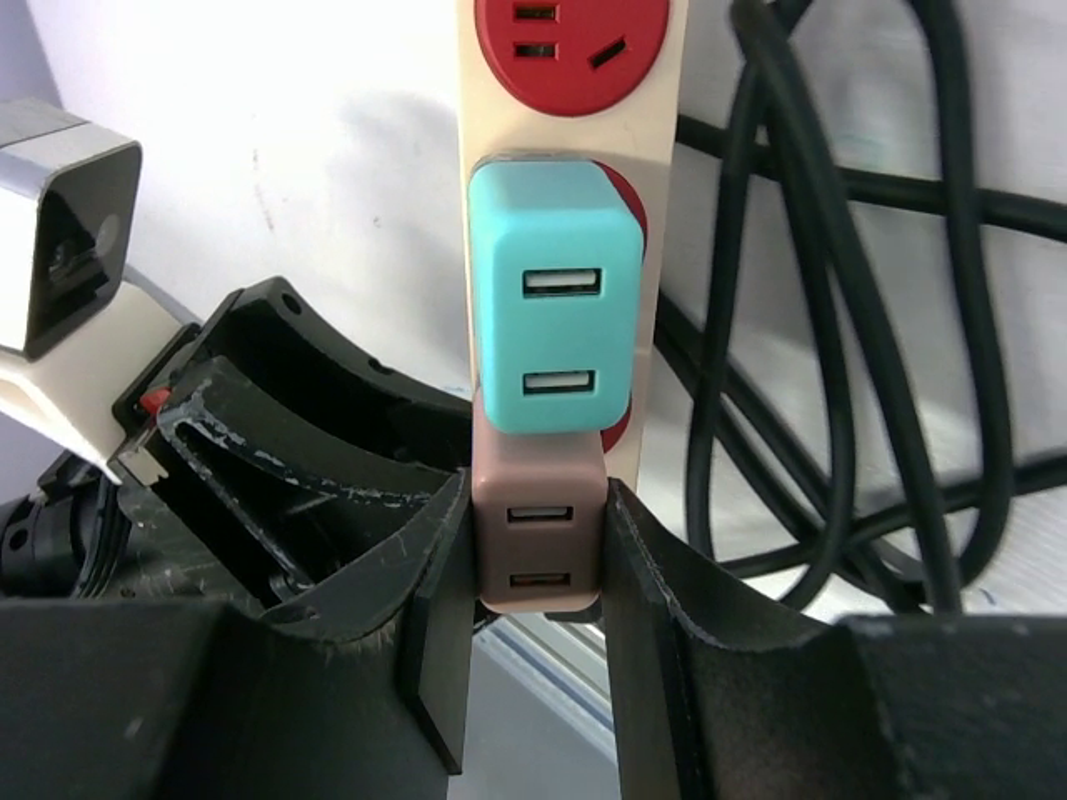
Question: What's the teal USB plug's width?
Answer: around 3 centimeters

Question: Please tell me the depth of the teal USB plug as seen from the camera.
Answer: around 10 centimeters

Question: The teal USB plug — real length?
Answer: around 5 centimeters

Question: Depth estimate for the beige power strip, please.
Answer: around 12 centimeters

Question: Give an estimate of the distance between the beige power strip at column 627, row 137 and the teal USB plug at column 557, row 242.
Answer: around 4 centimeters

